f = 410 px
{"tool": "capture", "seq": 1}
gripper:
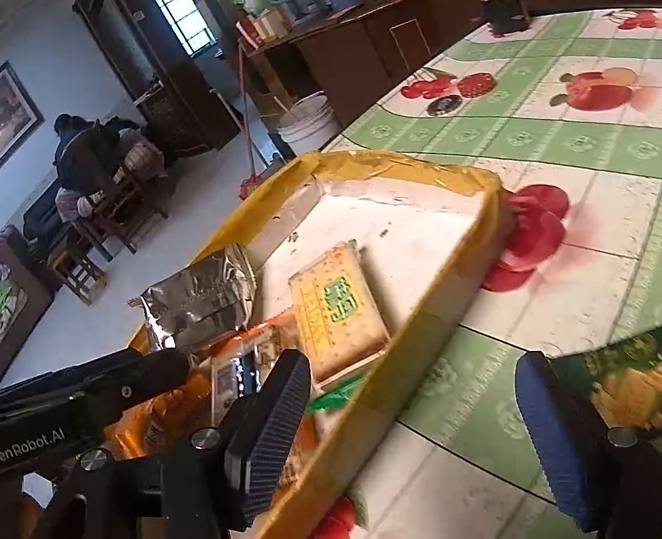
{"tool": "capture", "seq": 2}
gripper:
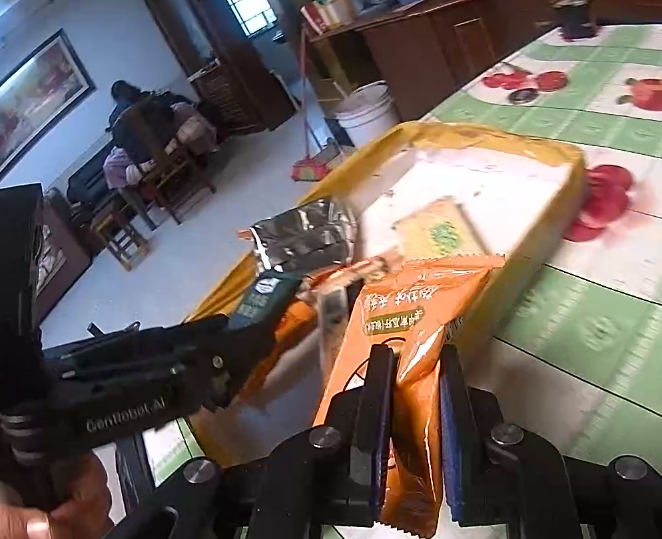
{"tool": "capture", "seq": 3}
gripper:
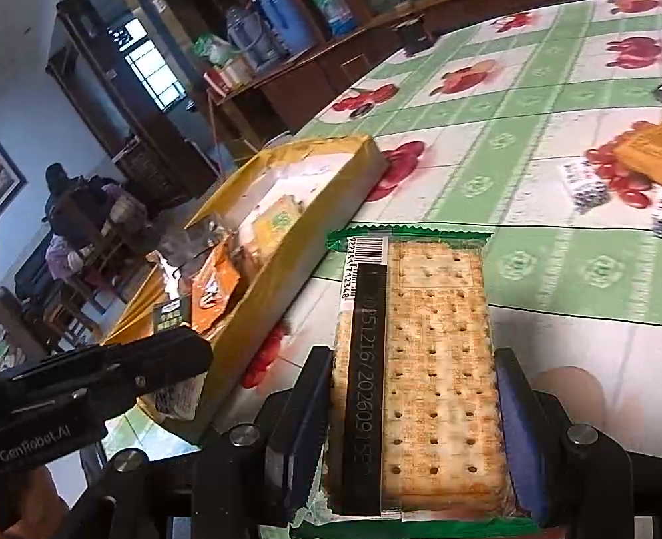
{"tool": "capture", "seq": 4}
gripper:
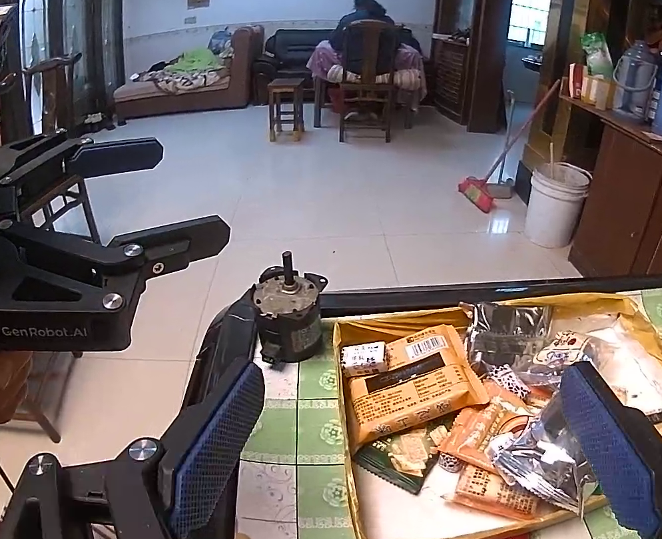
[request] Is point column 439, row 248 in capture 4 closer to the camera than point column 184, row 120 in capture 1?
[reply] yes
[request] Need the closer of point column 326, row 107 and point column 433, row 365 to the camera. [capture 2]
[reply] point column 433, row 365
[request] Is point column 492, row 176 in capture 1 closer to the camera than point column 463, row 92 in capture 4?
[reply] yes
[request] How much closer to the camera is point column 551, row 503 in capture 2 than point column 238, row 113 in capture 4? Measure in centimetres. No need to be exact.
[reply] 405 centimetres
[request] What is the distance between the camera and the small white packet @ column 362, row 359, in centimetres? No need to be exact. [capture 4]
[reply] approximately 29 centimetres
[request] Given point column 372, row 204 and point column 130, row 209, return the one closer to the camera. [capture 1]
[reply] point column 372, row 204
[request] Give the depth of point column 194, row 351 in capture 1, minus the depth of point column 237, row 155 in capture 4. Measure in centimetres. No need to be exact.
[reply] -274 centimetres
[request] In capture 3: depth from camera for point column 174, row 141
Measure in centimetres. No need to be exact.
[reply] approximately 369 centimetres
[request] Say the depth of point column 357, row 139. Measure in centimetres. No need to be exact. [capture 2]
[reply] approximately 201 centimetres
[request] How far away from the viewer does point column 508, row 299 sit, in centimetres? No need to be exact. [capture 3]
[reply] approximately 20 centimetres
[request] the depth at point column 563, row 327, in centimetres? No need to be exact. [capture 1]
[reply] approximately 17 centimetres
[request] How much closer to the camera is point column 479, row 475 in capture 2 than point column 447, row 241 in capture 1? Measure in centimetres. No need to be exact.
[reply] 17 centimetres
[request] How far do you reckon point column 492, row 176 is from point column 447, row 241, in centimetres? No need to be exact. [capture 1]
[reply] approximately 5 centimetres
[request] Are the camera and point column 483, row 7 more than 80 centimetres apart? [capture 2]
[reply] yes
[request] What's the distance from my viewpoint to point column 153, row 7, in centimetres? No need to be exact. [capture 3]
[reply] approximately 184 centimetres
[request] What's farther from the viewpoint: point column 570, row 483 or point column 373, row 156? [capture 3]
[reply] point column 373, row 156
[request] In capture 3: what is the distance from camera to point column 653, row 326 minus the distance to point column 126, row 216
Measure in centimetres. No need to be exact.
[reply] approximately -304 centimetres
